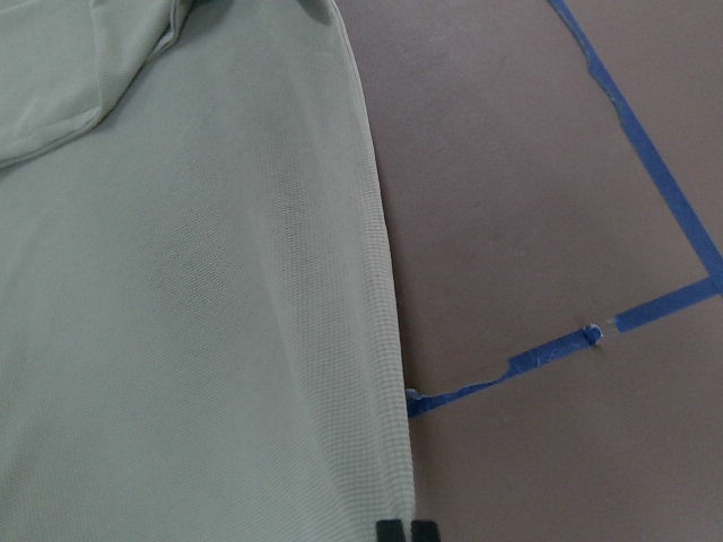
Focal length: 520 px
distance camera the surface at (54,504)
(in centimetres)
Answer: 33.2 cm.
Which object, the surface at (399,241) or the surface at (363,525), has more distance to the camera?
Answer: The surface at (399,241).
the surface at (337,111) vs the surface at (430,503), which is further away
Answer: The surface at (337,111).
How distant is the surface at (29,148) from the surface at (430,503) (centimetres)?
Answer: 38.2 cm.
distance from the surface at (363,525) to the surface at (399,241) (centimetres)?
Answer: 16.4 cm.
